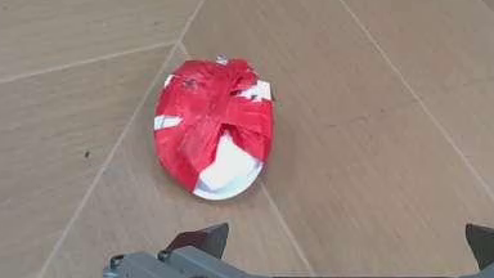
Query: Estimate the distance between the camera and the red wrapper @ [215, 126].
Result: 10.7 in
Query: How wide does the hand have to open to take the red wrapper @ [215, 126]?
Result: 2.5 in
